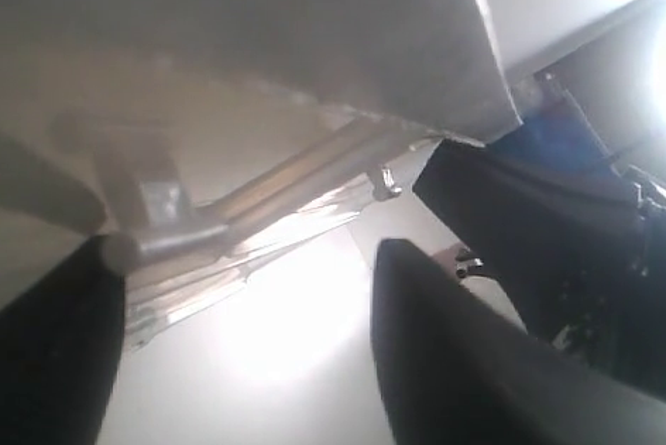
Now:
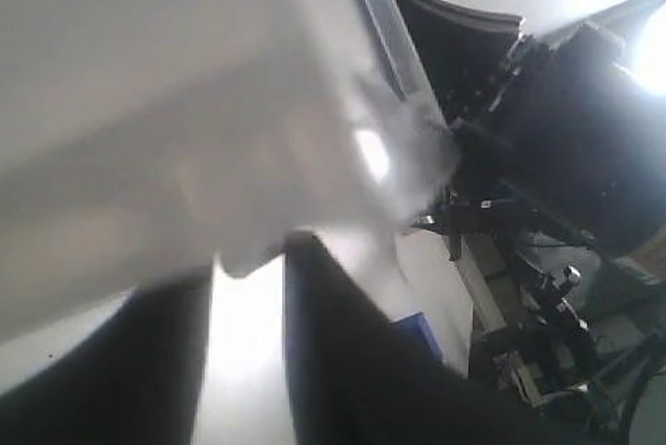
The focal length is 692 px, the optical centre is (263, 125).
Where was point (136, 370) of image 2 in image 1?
on the gripper
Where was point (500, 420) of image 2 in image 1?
on the gripper
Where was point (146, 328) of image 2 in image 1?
on the gripper
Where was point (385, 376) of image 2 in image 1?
on the gripper
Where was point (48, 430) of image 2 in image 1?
on the gripper
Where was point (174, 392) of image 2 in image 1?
on the gripper
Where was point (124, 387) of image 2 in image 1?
on the gripper
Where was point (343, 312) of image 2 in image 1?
on the gripper
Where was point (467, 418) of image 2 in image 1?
on the gripper
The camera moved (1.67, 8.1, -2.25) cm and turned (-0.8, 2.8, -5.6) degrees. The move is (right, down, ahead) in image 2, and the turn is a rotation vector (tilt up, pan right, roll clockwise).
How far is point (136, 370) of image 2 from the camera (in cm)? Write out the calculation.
Same point in image 1: it moves with the camera, so can't triangulate
Depth ≈ 7.2 cm
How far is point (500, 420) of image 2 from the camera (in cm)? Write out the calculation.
Same point in image 1: it moves with the camera, so can't triangulate
Depth ≈ 6.3 cm
